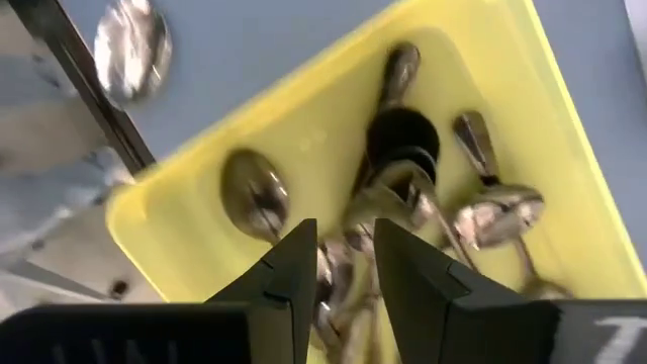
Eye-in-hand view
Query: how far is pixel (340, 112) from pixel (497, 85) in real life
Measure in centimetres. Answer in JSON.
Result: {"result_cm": 8.3}
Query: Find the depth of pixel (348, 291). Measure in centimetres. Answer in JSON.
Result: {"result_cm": 21.0}
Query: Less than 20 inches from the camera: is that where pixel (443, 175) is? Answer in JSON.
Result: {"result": true}
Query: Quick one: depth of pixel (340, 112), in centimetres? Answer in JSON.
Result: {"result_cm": 18.5}
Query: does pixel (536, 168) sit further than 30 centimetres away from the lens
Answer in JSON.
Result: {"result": false}
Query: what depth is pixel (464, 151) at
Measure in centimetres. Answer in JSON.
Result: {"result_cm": 18.5}
